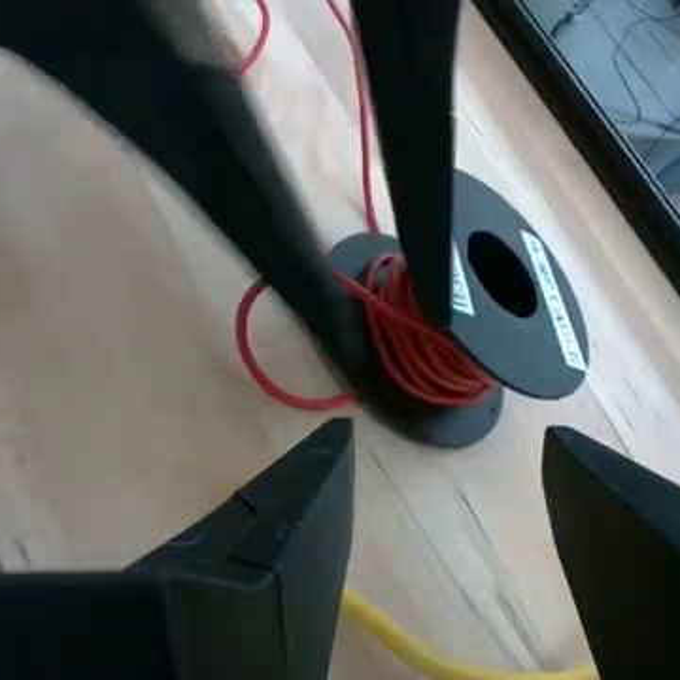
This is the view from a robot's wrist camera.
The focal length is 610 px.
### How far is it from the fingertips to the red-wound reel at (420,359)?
About 1.7 inches.

